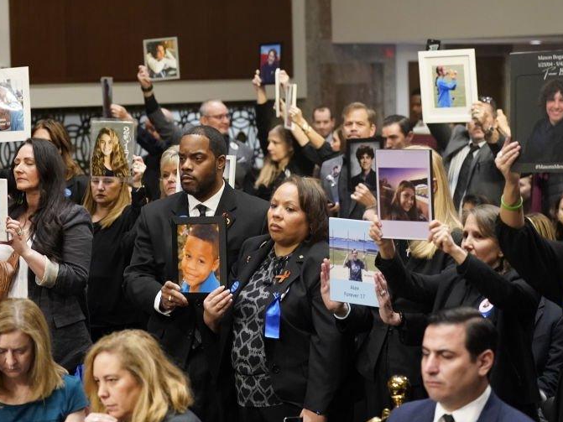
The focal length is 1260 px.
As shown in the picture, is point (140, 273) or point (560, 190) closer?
point (140, 273)

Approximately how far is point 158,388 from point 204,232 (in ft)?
4.28

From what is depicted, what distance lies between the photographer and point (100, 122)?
281 inches

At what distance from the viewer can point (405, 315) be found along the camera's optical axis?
5258mm

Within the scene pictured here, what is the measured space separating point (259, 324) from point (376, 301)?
21.3 inches

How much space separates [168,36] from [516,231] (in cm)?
802

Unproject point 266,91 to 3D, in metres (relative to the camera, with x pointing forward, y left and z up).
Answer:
(13.04, 0.16, 1.24)

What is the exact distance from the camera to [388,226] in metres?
5.14

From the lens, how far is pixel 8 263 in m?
5.93

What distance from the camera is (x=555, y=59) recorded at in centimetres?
467

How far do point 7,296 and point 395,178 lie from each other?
1989 mm

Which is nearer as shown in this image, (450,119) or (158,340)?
(158,340)

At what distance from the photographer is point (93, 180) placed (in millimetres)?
6902

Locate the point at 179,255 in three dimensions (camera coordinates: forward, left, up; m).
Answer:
(5.47, 0.44, -0.19)

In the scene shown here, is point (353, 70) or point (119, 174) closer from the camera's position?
point (119, 174)

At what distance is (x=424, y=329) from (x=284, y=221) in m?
0.75

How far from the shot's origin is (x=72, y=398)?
16.1 ft

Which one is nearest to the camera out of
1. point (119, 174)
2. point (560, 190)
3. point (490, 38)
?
point (119, 174)

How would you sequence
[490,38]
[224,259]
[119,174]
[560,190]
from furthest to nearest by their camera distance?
[490,38], [560,190], [119,174], [224,259]

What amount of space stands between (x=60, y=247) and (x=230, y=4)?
7.21m

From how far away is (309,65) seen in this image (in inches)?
529

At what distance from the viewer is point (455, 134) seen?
901 centimetres

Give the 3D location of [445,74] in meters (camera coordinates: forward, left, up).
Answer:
(7.41, -0.96, 0.80)
